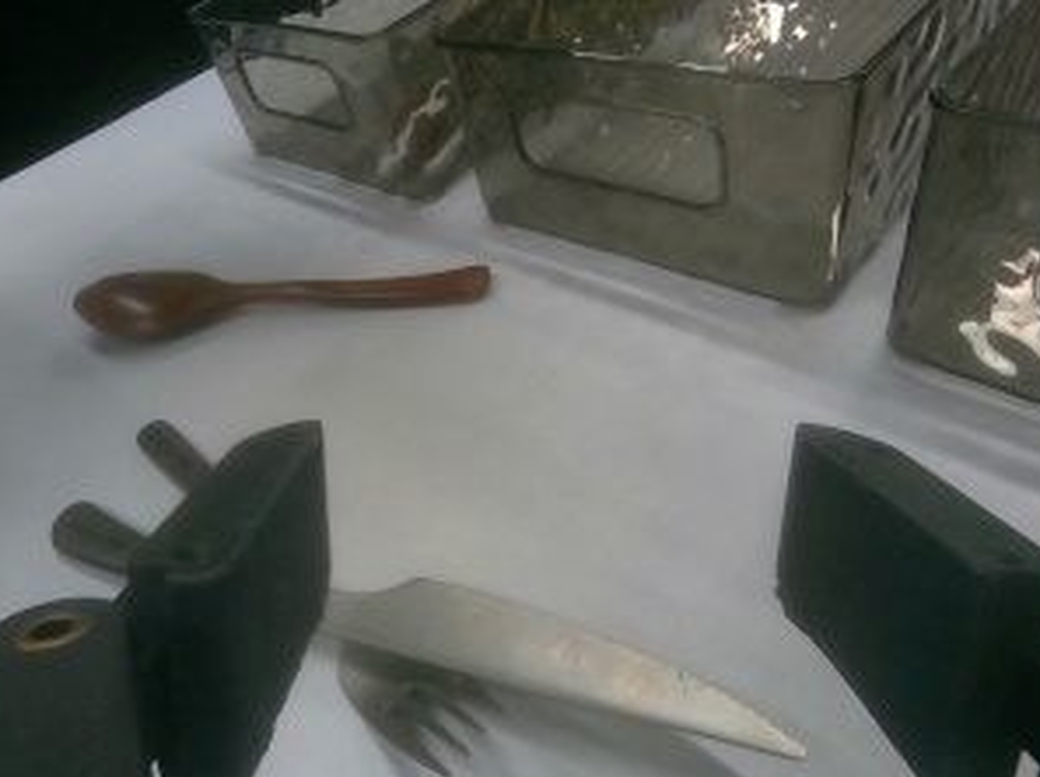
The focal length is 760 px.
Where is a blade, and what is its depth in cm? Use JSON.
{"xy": [439, 621], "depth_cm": 18.4}
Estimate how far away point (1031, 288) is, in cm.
18.1
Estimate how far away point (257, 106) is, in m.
0.39
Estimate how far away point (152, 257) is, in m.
0.37
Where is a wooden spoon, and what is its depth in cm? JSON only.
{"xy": [145, 306], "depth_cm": 31.3}
